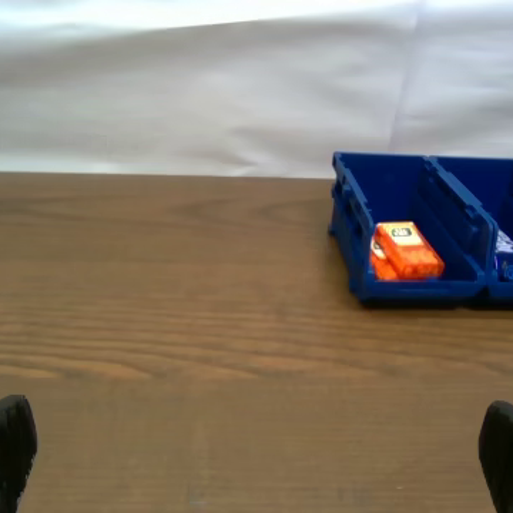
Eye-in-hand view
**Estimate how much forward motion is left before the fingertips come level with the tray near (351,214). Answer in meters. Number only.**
0.32

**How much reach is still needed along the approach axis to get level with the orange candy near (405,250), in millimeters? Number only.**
283

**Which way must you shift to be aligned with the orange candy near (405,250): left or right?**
right

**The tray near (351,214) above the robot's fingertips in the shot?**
yes

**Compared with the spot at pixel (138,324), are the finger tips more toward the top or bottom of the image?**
bottom

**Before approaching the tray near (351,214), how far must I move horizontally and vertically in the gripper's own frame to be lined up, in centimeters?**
right: 7 / down: 7

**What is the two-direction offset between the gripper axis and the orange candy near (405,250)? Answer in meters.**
right: 0.11 / down: 0.09

